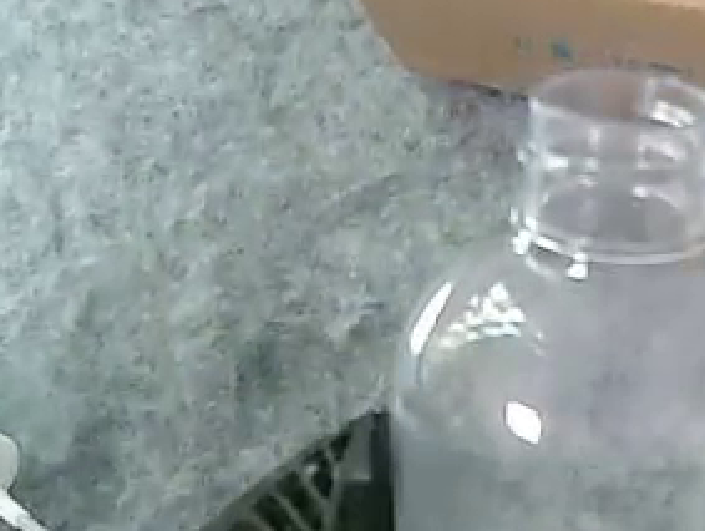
please estimate depth for the spot at column 327, row 255
a. 0.269 meters
b. 0.540 meters

a

The spot at column 693, row 477 is how far from the camera?
a. 0.114 meters
b. 0.052 meters

a

Estimate the camera's range to the spot at column 265, row 317.
a. 0.269 meters
b. 0.399 meters
c. 0.122 meters
d. 0.182 meters

a

How far away does the spot at column 424, row 290 sit from the point where this was shot?
a. 0.560 meters
b. 1.226 meters
c. 0.256 meters

c

Is the spot at column 222, row 447 less than 0.5 meters away from where the picture was taken?
a. Yes
b. No

a

Give me the range from the camera to the spot at column 487, row 405.
a. 0.075 meters
b. 0.292 meters
c. 0.186 meters
d. 0.118 meters

d

